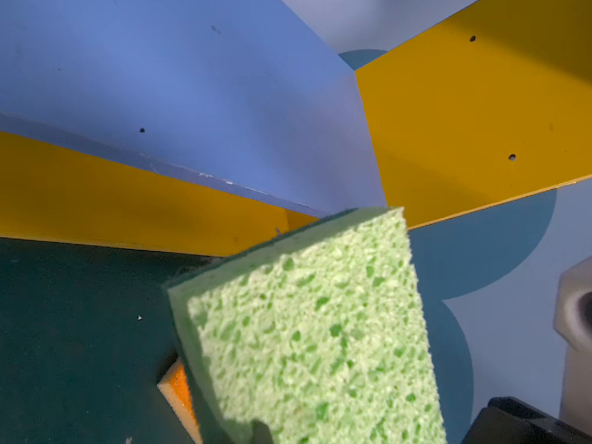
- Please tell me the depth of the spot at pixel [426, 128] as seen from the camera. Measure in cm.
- roughly 45.3 centimetres
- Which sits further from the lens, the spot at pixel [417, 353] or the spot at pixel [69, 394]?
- the spot at pixel [69, 394]
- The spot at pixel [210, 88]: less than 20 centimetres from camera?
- no
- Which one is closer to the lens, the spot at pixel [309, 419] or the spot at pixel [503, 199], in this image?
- the spot at pixel [309, 419]
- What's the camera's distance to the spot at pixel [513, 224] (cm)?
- roughly 81.1 centimetres
